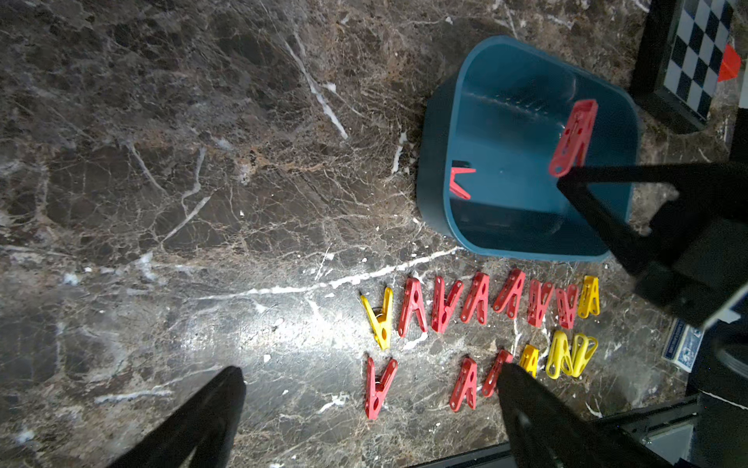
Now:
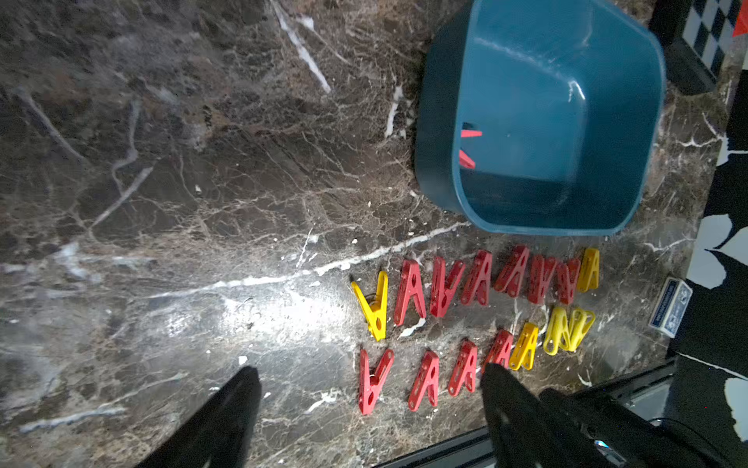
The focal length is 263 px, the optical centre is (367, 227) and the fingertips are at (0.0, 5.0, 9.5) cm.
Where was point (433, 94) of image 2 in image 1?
[431, 138]
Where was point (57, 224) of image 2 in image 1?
[140, 238]
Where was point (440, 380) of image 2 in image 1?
[442, 395]
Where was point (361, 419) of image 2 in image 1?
[367, 425]
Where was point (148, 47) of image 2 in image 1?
[214, 109]
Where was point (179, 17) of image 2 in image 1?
[238, 88]
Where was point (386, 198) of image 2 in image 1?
[392, 224]
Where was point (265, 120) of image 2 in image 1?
[295, 161]
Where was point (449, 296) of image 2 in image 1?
[449, 314]
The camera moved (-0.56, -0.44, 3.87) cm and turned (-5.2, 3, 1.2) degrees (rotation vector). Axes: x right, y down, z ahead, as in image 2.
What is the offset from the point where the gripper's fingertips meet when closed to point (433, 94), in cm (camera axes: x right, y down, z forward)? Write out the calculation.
In image 1: (431, 138)
Lens distortion: small, but non-square pixels can throw off triangulation
Depth ~ 18.9 cm
Right of the camera ~ 4.7 cm
Down from the camera ~ -9.0 cm
From the fingertips = (right, down, depth) - fingertips = (4.7, -9.0, 18.9) - (0.0, 5.0, 9.5) = (4.7, -14.0, 9.4) cm
Between the fingers? no
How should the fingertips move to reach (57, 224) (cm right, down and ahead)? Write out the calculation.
In image 1: (140, 238)
Lens distortion: small
Corrected for the turn = (140, 238) rotated by (5.2, -3, -1.2) degrees = (115, 219)
Disparity in x = 115 - 57 = 58 px
Pixels from centre = 115 - 367 = -252 px
Depth = (focal length * move right - pixels from centre * move ahead) / disparity = (263 * (-0.56) - (-252) * 3.87) / 58 = (-147.28 - (-975.24)) / 58 = 827.96 / 58 = 14.3 cm
Right of the camera ~ -17.0 cm
Down from the camera ~ -0.1 cm
From the fingertips = (right, down, depth) - fingertips = (-17.0, -0.1, 14.3) - (0.0, 5.0, 9.5) = (-17.0, -5.1, 4.8) cm
Between the fingers? no
